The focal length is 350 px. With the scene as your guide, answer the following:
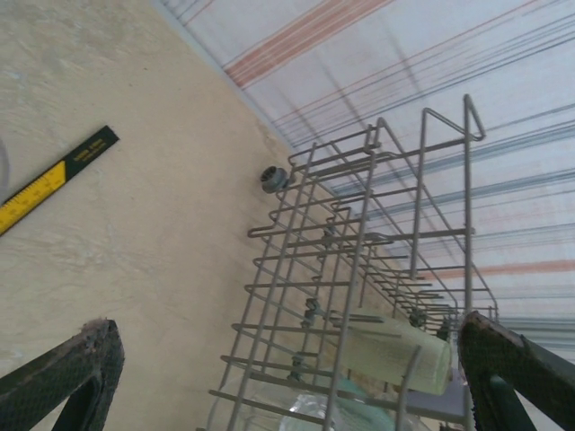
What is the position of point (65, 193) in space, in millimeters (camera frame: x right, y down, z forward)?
(-171, -15, 271)

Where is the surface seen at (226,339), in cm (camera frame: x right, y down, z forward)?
(-5.9, 13.2, 36.5)

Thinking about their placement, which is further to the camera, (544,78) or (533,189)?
(533,189)

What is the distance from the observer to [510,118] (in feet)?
1.398

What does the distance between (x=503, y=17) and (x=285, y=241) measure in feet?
0.997

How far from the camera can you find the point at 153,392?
11.66 inches

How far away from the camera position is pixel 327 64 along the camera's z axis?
0.421 meters

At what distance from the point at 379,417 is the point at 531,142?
1.260 ft

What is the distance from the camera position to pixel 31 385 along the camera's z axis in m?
0.063

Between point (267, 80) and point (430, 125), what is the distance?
0.224 m

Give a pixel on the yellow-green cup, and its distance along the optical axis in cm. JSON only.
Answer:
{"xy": [395, 348], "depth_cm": 40.4}

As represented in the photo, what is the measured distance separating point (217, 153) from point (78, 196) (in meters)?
0.161

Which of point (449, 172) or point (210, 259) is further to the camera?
point (449, 172)

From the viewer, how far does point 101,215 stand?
289 millimetres

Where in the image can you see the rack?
(359, 269)

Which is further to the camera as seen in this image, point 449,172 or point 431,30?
point 449,172

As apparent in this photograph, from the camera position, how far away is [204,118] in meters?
0.395

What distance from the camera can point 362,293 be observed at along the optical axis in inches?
22.30

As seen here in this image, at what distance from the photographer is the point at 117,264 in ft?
0.960
